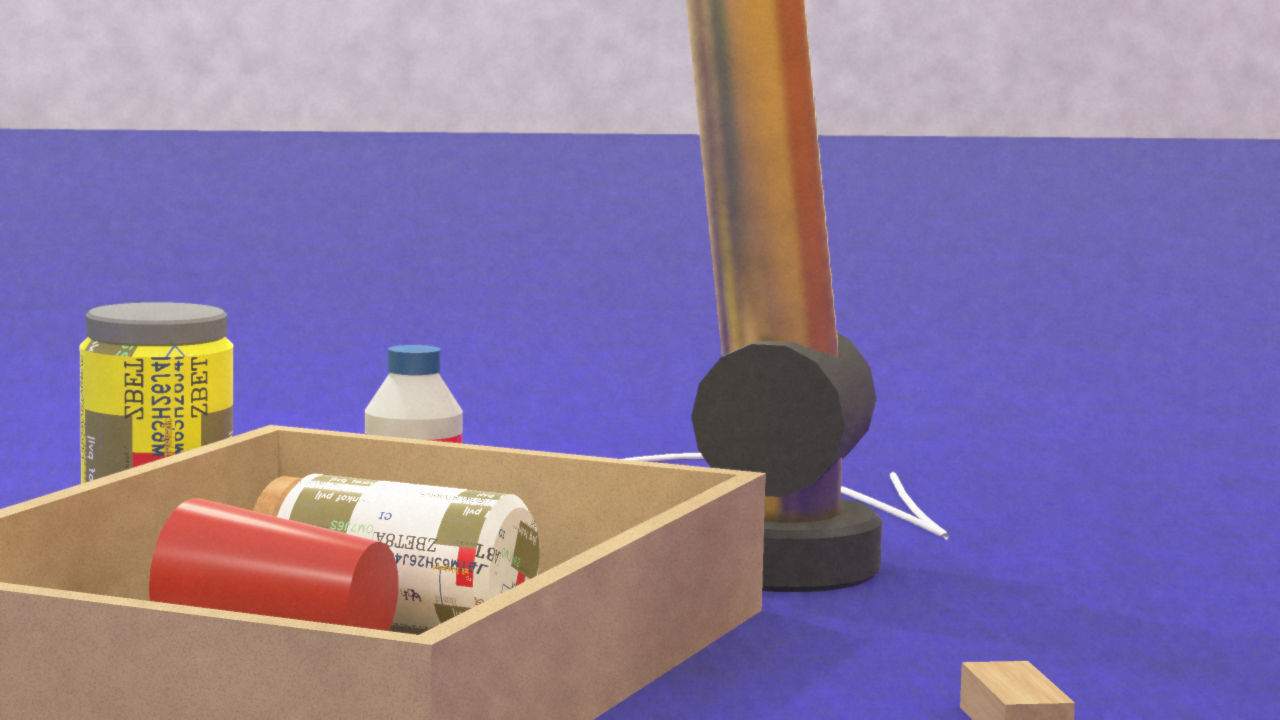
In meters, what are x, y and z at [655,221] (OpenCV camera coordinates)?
(0.019, -0.174, 3.470)

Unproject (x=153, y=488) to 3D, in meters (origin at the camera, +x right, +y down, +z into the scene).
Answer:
(-0.255, 0.067, 1.446)

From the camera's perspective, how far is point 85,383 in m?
1.574

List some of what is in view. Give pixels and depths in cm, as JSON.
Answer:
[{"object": "cup", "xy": [272, 567], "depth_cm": 131.4}]

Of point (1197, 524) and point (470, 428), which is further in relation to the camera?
point (470, 428)

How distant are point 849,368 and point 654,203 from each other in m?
2.161

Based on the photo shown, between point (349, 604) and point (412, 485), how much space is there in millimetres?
124

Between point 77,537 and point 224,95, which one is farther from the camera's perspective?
point 224,95

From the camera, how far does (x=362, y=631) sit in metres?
1.121

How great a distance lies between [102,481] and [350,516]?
0.426 ft

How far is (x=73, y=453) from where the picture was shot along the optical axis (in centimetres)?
187.7

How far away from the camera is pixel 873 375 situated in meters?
2.286

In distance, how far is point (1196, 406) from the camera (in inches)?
85.29

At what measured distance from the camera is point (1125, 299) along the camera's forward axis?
2808mm

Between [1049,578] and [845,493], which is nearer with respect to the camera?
[1049,578]

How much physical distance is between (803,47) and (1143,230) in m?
2.040

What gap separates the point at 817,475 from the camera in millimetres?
1514

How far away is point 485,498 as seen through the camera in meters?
1.389
